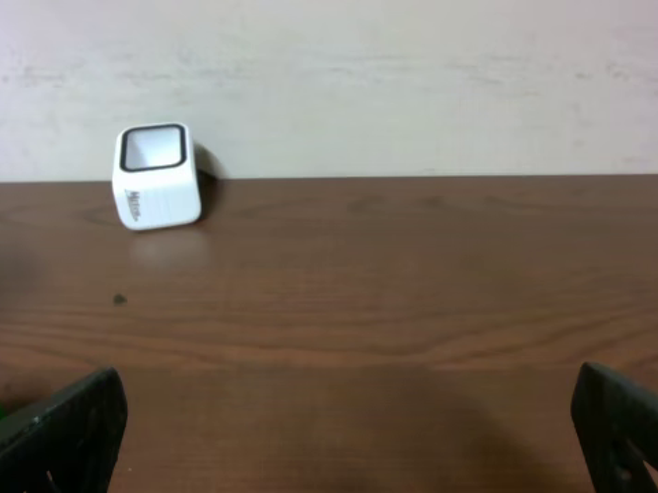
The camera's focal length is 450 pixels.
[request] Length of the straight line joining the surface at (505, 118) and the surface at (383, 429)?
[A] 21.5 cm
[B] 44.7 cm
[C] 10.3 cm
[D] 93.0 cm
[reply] [B]
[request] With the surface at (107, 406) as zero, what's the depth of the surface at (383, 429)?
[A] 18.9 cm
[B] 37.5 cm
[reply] [A]
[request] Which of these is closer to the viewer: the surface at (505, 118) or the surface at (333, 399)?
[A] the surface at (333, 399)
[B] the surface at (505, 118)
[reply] [A]
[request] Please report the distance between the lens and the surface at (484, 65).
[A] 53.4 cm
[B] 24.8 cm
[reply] [A]
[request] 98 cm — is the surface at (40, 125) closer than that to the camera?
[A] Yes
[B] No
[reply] [A]
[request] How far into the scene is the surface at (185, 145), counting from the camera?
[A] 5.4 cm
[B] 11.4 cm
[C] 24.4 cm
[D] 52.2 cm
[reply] [D]
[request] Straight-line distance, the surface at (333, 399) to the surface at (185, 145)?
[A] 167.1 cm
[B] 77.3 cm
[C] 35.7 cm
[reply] [C]
